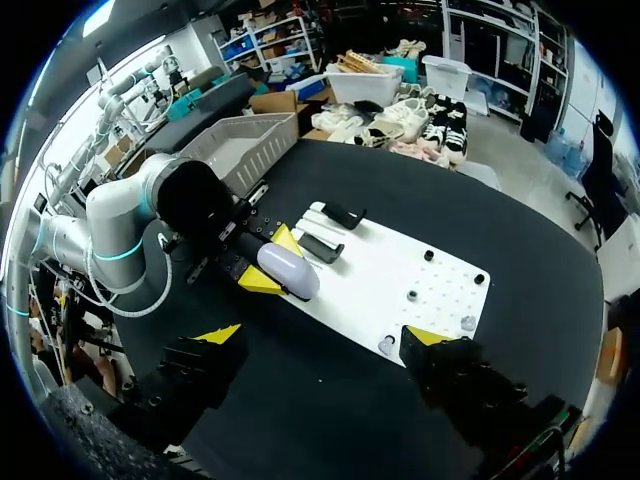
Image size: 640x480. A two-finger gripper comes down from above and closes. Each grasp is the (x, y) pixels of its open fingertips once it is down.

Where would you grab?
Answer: [[368, 345], [399, 348]]

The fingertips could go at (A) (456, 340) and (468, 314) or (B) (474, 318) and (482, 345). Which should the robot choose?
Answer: A

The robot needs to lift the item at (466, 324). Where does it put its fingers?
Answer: [[457, 313], [465, 341]]

